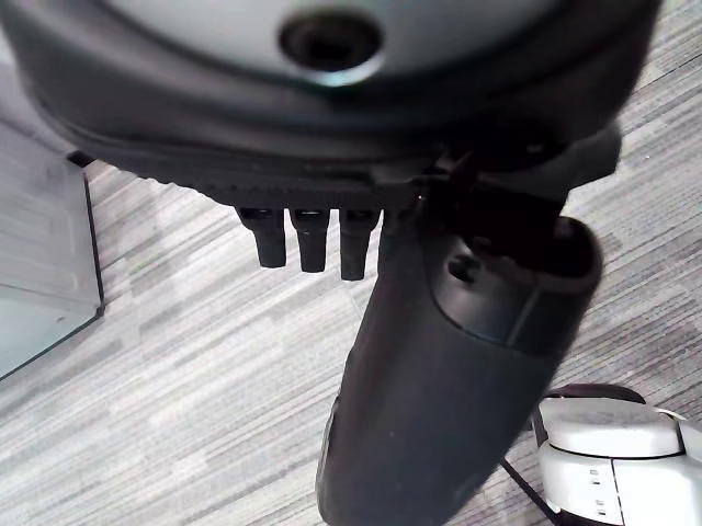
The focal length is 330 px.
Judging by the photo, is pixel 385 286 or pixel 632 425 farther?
pixel 632 425

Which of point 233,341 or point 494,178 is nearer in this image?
point 494,178

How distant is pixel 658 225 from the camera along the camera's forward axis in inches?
21.27

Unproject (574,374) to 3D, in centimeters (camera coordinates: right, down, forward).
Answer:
(34.5, 15.5, 51.8)

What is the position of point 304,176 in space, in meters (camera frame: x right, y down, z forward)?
(-0.009, -0.018, 0.061)

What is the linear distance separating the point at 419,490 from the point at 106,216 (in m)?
1.279

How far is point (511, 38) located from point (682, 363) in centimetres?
64.9

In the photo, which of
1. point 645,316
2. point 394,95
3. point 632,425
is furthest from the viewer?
point 645,316

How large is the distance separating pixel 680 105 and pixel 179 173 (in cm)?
86.1

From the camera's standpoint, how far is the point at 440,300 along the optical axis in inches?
2.69

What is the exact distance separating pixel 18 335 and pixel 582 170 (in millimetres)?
1177

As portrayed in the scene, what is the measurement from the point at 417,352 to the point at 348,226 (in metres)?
0.063

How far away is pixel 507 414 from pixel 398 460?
33 millimetres

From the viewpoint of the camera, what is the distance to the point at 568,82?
4.7 cm

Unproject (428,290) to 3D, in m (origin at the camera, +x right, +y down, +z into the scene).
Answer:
(0.016, 0.003, 0.070)

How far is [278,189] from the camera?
70mm

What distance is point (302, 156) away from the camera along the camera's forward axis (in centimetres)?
5.4

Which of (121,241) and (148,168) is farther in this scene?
(121,241)

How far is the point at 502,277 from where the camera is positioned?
0.199ft

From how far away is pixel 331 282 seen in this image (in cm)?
73.1

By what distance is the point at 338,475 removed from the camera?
0.395ft

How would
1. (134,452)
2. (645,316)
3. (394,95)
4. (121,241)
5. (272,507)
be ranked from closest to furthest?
(394,95) < (645,316) < (272,507) < (134,452) < (121,241)

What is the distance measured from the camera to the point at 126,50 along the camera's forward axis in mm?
43
